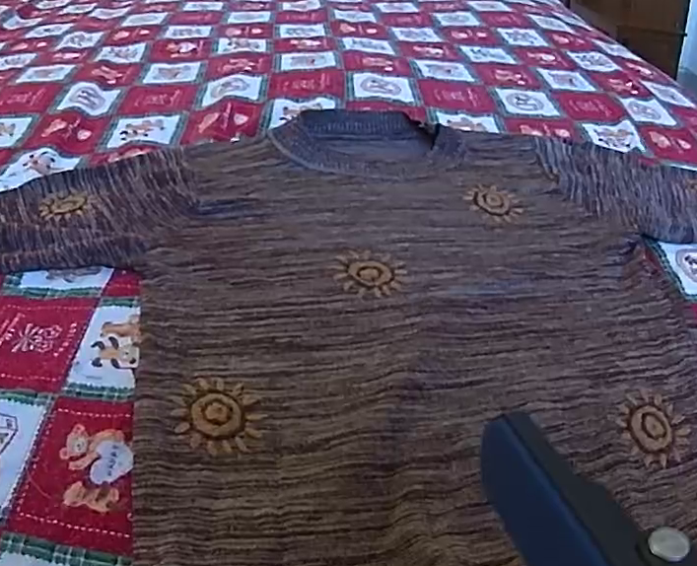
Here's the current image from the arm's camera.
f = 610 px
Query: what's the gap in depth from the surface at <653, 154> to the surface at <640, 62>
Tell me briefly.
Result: Roughly 11.4in.
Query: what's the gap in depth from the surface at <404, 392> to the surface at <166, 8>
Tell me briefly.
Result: Roughly 27.0in.
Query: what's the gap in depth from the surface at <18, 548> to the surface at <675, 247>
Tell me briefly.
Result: Roughly 9.5in.
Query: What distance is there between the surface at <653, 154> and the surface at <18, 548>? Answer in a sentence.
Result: It comes to 28.4in.
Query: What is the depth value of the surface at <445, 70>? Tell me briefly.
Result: Somewhere near 31.6in.
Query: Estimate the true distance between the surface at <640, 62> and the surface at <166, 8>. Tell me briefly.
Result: Looks like 35.3in.
